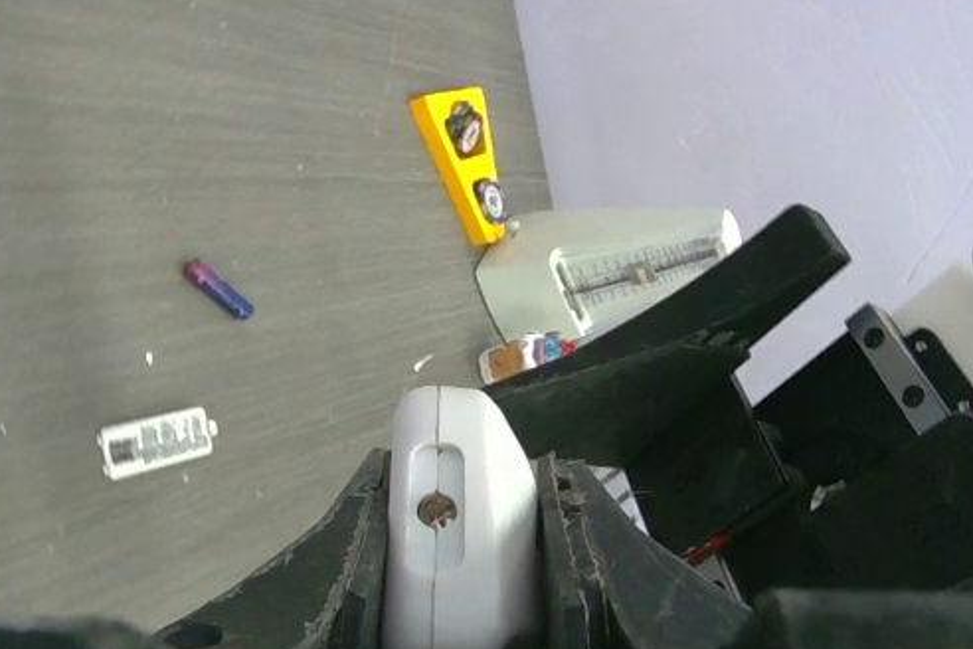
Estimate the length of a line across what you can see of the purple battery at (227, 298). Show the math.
True span ≈ 4.5 cm
Endpoints: (186, 262), (250, 318)
Apparent span = sqrt((250 - 186)^2 + (318 - 262)^2) = 85 px
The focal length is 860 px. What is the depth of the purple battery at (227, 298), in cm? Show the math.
Depth = focal length * true span / apparent span = 860 * 4.5 / 85 = 45.5 cm
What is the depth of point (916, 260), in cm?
75.9
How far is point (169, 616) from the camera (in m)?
0.407
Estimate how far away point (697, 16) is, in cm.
81.2
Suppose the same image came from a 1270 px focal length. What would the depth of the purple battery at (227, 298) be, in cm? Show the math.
Depth = focal length * true span / apparent span = 1270 * 4.5 / 85 = 67.2 cm
